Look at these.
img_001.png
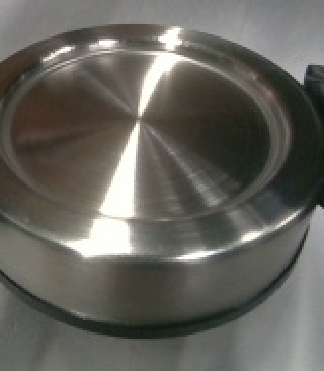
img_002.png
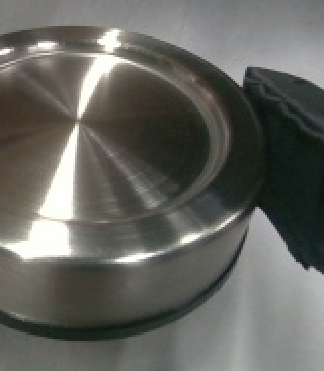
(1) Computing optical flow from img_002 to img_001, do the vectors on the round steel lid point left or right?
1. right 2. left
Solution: 1
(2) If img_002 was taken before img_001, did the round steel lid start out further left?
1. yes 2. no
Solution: 1
